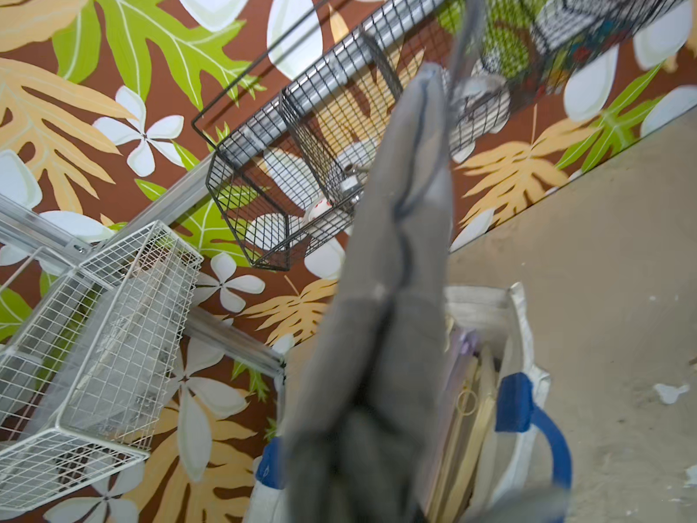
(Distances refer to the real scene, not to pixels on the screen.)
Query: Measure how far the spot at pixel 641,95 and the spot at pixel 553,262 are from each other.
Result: About 29.5 centimeters
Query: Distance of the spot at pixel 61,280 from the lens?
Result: About 42.6 centimeters
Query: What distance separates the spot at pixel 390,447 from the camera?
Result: About 12.5 centimeters
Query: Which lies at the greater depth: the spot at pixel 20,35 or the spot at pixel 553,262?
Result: The spot at pixel 553,262
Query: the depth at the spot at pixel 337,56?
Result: About 33.1 centimeters
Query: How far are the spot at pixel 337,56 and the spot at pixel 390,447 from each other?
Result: About 35.8 centimeters
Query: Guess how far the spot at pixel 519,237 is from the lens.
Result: About 51.4 centimeters
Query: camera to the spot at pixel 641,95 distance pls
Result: About 44.8 centimeters
